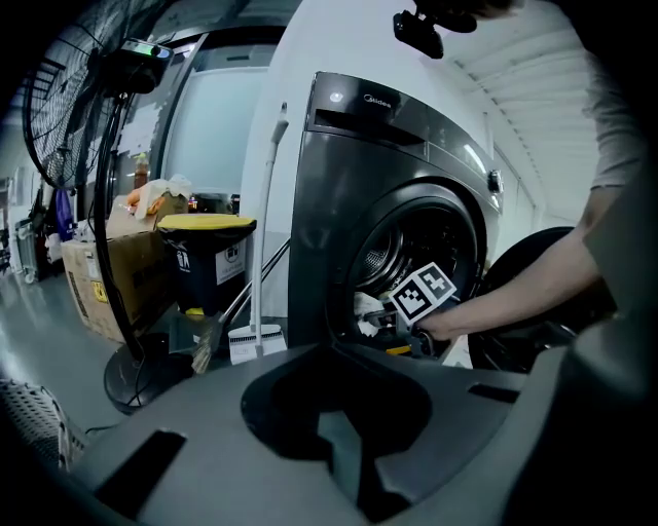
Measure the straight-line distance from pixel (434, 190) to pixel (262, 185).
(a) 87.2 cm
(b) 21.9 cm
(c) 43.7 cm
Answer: c
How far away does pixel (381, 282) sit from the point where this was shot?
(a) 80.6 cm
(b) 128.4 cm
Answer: a
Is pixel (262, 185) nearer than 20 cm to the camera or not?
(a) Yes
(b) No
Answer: b
